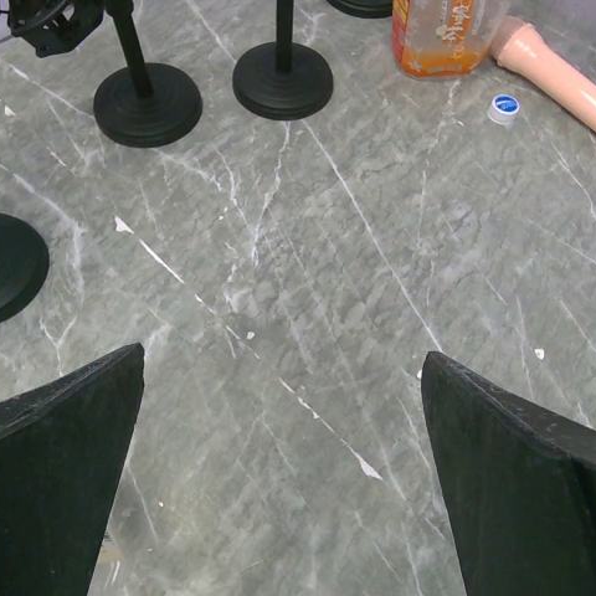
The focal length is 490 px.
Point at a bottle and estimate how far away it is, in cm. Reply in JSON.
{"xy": [442, 37], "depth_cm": 49.9}
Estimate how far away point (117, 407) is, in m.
0.128
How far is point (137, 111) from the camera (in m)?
0.485
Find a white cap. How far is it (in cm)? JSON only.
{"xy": [503, 111], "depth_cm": 51.6}
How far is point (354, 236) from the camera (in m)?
0.451
